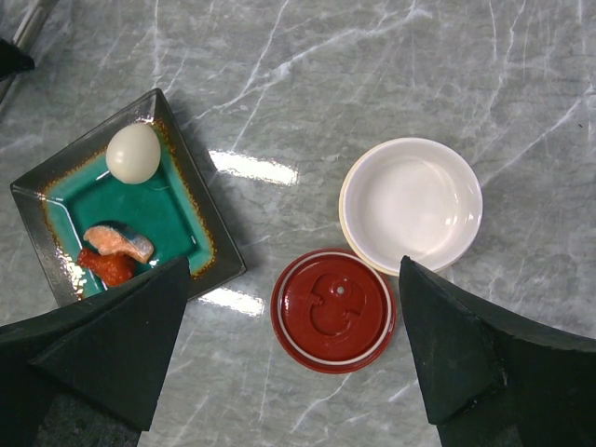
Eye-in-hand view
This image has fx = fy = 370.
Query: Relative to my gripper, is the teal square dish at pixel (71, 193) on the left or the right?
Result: left
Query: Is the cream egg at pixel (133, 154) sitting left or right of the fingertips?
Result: left
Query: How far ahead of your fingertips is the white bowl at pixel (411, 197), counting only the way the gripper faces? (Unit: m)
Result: 0.15 m
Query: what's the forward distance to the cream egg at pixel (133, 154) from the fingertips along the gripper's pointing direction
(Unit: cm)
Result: 19 cm
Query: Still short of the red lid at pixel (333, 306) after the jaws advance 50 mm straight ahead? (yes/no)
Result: yes
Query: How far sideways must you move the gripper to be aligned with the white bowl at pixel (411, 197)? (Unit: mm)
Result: right by 100 mm
